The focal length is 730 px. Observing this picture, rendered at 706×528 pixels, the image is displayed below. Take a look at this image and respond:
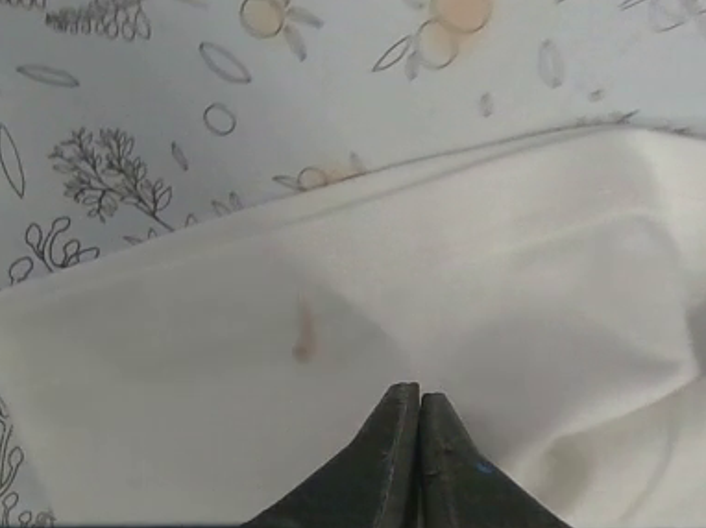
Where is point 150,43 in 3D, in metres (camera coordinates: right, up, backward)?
(-0.040, 0.044, -0.153)

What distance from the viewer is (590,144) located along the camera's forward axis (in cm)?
16.6

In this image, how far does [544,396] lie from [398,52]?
84 mm

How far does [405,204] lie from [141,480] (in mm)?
87

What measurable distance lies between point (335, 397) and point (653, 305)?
3.11 inches

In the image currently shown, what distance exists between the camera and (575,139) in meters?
0.166

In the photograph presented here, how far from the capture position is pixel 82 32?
15.1 cm

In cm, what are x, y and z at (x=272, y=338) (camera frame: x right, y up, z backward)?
(-1.8, -1.7, -16.5)

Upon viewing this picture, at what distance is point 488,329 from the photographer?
168 millimetres

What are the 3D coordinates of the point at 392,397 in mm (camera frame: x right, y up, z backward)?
(8, -25, -135)

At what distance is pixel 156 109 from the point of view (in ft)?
0.510

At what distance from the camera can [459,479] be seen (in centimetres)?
9.2

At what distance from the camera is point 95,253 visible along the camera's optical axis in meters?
0.160

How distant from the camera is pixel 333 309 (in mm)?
165

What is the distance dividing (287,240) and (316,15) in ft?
0.155

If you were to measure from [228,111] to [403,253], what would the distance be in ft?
0.158

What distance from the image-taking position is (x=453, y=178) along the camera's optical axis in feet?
0.538
